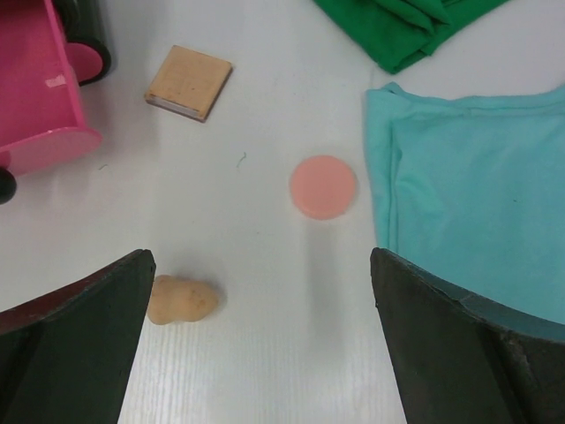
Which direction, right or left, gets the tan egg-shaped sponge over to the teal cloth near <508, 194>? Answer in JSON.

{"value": "right"}

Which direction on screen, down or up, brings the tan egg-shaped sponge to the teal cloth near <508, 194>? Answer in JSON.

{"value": "up"}

